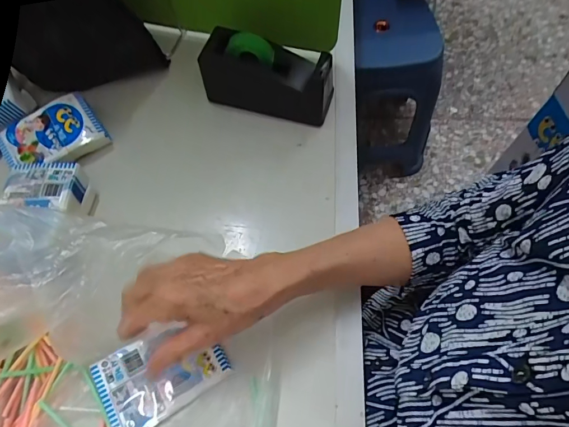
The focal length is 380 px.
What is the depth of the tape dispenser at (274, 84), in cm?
44.8
